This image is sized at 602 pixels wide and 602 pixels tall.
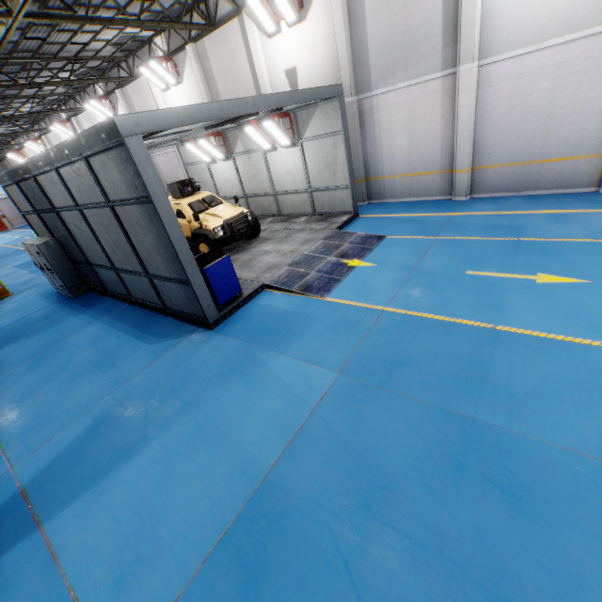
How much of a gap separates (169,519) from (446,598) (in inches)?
122

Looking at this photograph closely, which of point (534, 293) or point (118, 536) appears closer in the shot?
point (118, 536)

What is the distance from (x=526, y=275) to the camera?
6.37m

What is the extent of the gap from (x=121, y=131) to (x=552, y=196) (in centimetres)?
1201

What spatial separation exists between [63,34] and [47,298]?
11.5 metres

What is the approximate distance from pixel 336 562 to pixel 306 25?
50.4 feet

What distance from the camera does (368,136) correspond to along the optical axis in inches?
477

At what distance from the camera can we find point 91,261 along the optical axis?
32.9 feet

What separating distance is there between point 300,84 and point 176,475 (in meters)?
14.3

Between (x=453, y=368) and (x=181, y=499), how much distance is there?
4.32 m

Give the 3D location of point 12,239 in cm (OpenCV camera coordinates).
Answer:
(-3050, -652, 3184)

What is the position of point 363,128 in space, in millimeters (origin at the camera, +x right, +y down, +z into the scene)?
(2505, -6913, 12055)

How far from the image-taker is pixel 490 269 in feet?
22.5

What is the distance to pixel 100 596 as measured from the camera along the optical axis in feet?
10.5

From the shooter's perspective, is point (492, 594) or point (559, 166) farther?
point (559, 166)

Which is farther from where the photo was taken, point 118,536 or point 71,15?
point 71,15

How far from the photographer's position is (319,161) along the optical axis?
11781mm

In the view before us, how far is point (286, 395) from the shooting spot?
501 cm

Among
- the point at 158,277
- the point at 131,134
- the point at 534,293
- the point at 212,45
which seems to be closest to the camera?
the point at 131,134

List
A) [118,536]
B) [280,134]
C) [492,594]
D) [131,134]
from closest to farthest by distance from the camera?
[492,594] → [118,536] → [131,134] → [280,134]

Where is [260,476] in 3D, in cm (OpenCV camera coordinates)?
(-53, 229, 393)

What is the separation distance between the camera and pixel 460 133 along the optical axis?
10156 millimetres

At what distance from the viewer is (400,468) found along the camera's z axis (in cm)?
363
